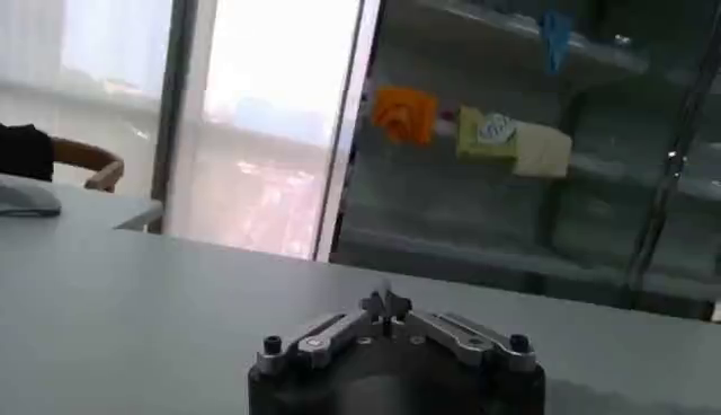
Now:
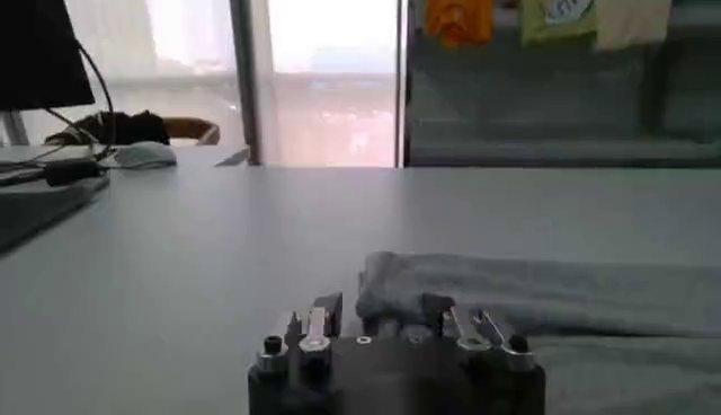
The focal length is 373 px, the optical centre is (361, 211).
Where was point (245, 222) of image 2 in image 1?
[151, 336]
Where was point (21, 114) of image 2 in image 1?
out of view
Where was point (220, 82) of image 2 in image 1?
[135, 110]
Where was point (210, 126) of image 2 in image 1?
[112, 160]
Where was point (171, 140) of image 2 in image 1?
[56, 165]
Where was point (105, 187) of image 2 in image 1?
out of view
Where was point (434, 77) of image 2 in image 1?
[367, 160]
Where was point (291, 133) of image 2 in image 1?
[207, 183]
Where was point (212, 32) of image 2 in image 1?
[141, 59]
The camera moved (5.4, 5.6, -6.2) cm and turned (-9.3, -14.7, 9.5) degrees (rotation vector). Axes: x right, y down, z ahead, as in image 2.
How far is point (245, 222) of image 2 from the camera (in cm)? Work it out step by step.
Match in image 1: (151, 336)
Lens distortion: small
With the camera's turn undone = (151, 336) rotated by (9.3, 14.7, -9.5) degrees = (284, 284)
Parallax in y = 284 - 222 = 62 px
Pixels from centre = 284 - 211 = 73 px
Depth = (focal length · move down - pixels from centre · move ahead) / parallax = (373 · 5.6 - 73 · (-6.2)) / 62 = (2088.8 - (-452.6)) / 62 = 2541.4 / 62 = 41.0 cm
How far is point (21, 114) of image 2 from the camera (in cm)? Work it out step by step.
Match in image 1: out of view, so can't triangulate
Estimated depth ≈ 182.0 cm
